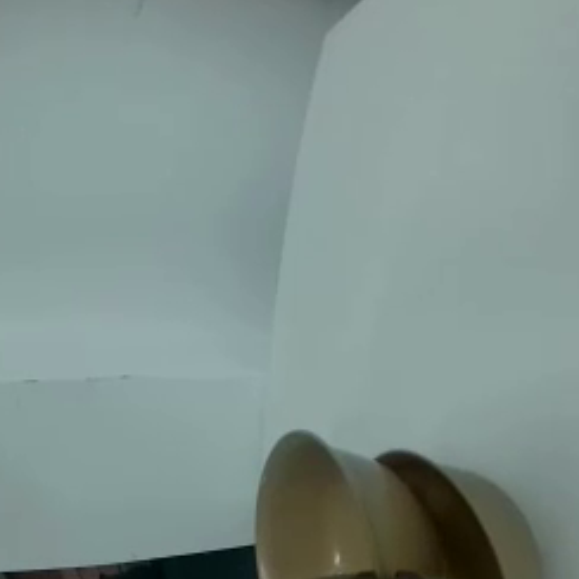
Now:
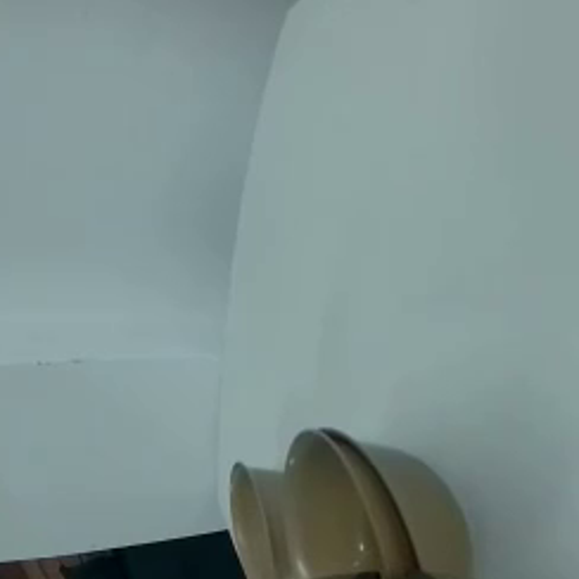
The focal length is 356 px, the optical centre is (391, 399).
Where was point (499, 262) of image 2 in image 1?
[565, 288]
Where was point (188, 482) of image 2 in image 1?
[230, 494]
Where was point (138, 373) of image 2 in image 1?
[185, 390]
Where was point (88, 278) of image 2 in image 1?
[134, 297]
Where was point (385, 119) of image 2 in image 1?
[439, 145]
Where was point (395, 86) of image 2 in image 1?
[447, 112]
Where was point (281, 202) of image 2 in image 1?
[329, 224]
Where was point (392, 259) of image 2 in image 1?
[453, 283]
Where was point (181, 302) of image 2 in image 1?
[224, 320]
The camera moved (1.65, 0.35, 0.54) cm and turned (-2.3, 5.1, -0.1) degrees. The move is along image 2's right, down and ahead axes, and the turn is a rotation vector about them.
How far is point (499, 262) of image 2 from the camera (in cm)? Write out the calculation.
Match in image 1: (565, 288)
Lens distortion: too large to triangulate
Depth by eye: about 13.1 cm
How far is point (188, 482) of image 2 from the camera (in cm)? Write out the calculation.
Match in image 1: (230, 494)
Lens distortion: too large to triangulate
Depth by eye: about 58.1 cm
